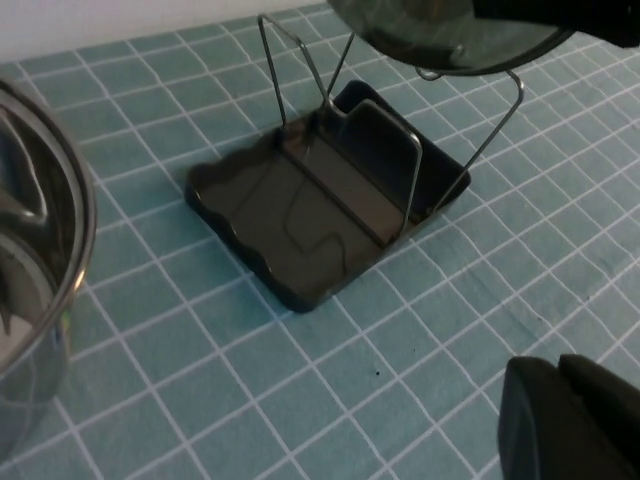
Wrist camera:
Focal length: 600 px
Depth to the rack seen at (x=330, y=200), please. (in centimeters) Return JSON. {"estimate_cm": 51.7}
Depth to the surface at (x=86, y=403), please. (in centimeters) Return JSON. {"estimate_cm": 36.1}
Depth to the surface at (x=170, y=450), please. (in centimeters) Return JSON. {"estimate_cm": 35.7}
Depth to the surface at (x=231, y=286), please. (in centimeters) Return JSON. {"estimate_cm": 44.0}
